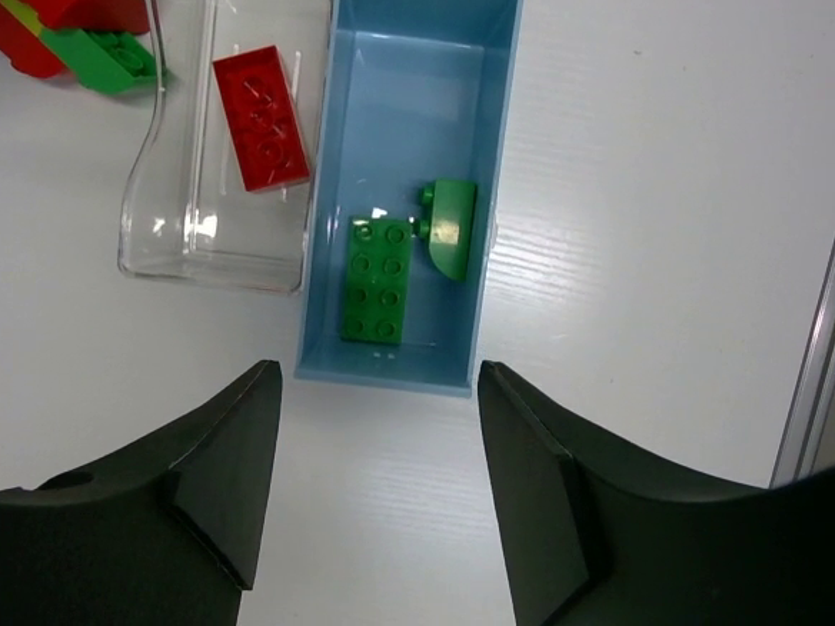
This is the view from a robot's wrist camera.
The light blue bin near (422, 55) — depth in centimeters? No need to be exact.
29
how much to nudge the hand left or right for the light blue bin
Report lengths in centimeters. No need to be exact.
right: 2
Robot self-check: advance 10 cm in gripper direction; still short of the red block near (250, 76)? (yes/no)
Yes
Would lining up on the red block near (250, 76) mean heading right? (yes/no)
No
How far apart are the fingertips and the solid green plastic brick near (381, 246) in centimeters? No need to be exact.
14
